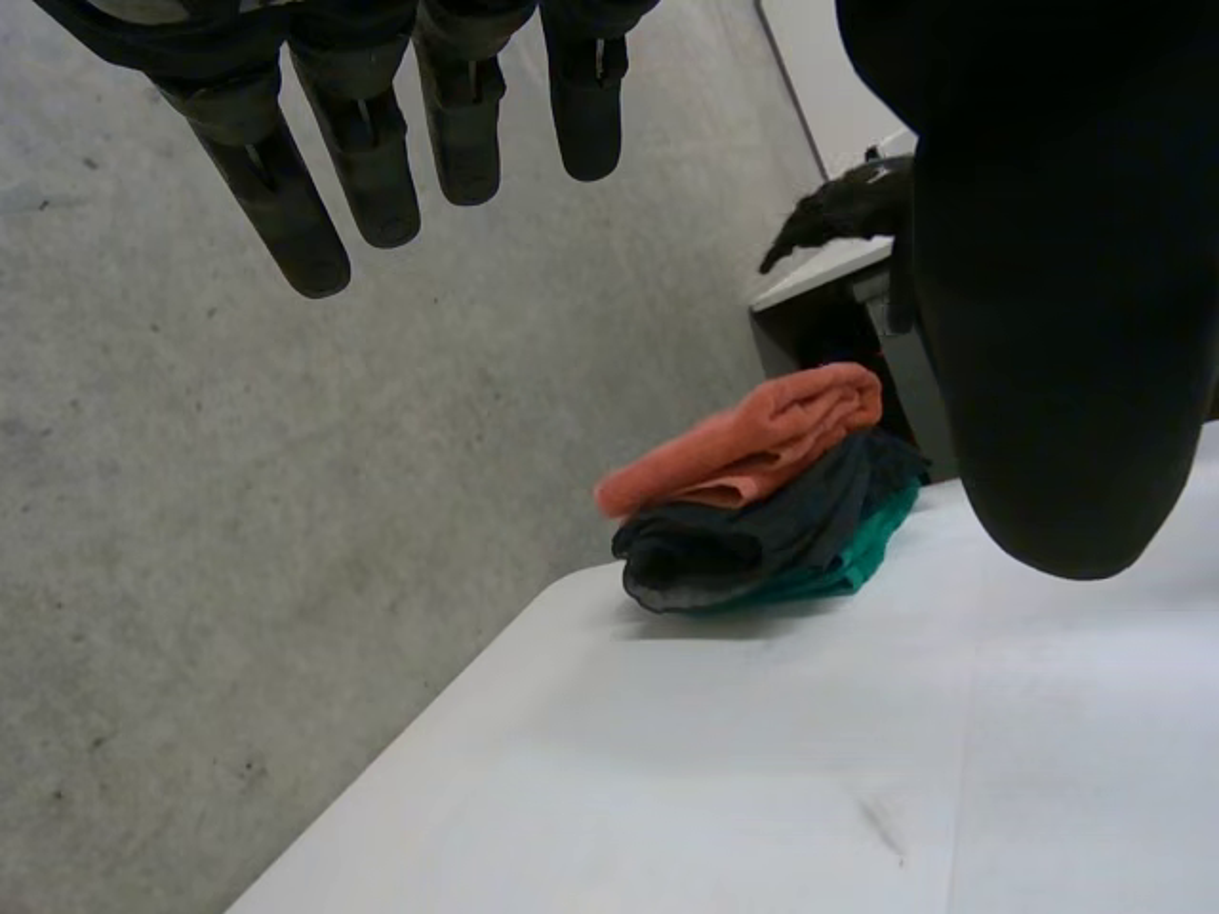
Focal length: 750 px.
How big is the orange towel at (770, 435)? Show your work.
Physical size ~ 21.3 cm
Edge pixels: (656, 504), (873, 375)
Apparent size = sqrt((873 - 656)**2 + (504 - 375)**2) = 252 px
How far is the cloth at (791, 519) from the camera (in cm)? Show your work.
Physical size ~ 28.5 cm
Edge pixels: (623, 582), (925, 470)
Apparent size = sqrt((925 - 623)**2 + (582 - 470)**2) = 322 px
Depth = focal length * physical size / apparent size = 750 * 28.5 / 322 = 66.4 cm
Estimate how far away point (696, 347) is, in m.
1.48
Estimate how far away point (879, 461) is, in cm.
62.5
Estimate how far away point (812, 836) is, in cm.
38.1
